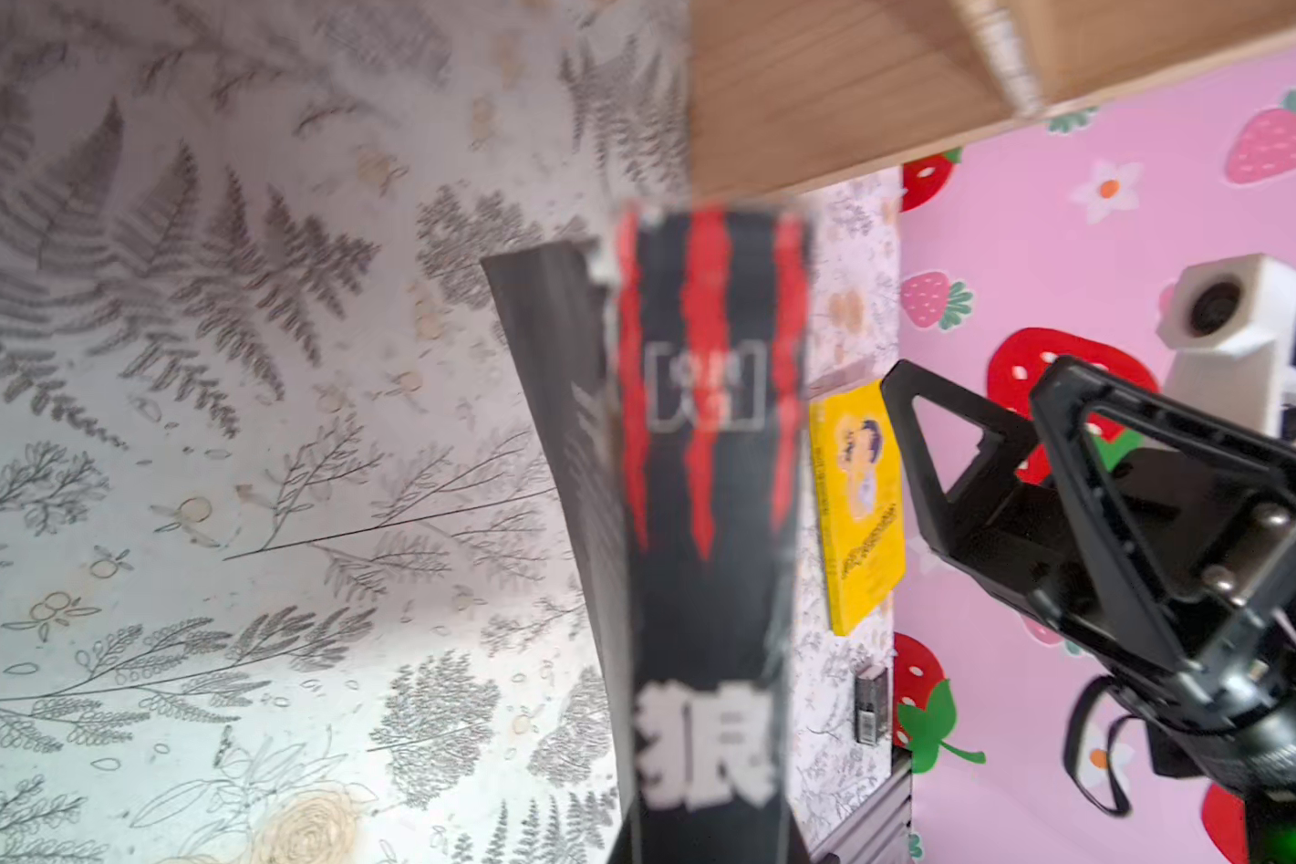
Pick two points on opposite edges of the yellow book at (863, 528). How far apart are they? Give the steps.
True size ≈ 21.1 cm
Opposite edges: (848, 391), (872, 610)
Size in pixels = √((872 − 848)² + (610 − 391)²) = 220 px
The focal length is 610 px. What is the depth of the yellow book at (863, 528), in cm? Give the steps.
Distance = focal length × true size / size in pixels = 610 × 21.1 / 220 = 58.5 cm
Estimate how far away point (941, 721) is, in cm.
71.9
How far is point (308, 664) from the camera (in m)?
0.232
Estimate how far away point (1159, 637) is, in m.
0.179
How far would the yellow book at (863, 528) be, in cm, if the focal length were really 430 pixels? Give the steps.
Distance = focal length × true size / size in pixels = 430 × 21.1 / 220 = 41.2 cm
